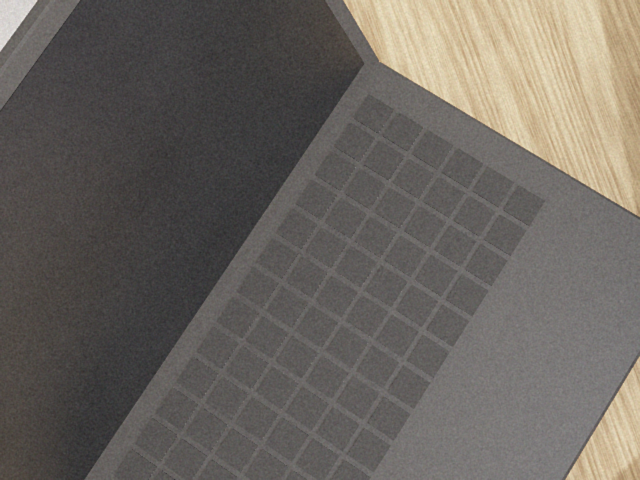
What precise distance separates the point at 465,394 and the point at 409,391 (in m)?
0.029

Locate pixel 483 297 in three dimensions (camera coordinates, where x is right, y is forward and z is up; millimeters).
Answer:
(86, 433, -30)

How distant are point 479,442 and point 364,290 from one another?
97mm

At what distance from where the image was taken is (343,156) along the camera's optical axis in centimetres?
45.1

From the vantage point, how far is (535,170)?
0.444 metres

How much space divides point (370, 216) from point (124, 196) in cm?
14.2

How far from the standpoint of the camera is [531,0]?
0.472 meters

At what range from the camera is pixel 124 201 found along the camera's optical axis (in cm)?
35.9

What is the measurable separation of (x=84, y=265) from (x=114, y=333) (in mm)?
48

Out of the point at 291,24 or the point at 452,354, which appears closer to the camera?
the point at 291,24

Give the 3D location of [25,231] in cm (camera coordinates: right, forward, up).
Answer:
(-11.6, 32.5, 0.3)

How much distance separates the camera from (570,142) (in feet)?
1.500

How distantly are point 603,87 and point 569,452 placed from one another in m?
0.200

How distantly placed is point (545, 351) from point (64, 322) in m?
0.239

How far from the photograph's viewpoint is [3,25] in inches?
57.45

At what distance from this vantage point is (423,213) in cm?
44.2

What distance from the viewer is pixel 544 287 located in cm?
43.3

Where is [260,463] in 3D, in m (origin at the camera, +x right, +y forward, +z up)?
(-0.031, 0.426, -0.115)

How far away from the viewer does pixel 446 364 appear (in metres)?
0.430

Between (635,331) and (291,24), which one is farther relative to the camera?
(635,331)
